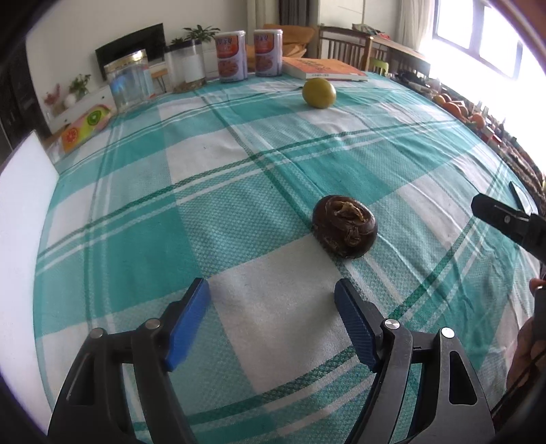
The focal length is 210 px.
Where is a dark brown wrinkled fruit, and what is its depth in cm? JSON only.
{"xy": [344, 231], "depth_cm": 12.1}
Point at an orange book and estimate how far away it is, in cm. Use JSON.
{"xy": [324, 68], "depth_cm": 38.7}
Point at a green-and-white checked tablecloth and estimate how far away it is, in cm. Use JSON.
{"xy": [211, 212], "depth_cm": 15.4}
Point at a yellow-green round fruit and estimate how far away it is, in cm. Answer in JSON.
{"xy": [319, 93], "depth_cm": 25.2}
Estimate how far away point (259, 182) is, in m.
0.173
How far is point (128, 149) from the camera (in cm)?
22.3
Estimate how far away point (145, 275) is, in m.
0.123
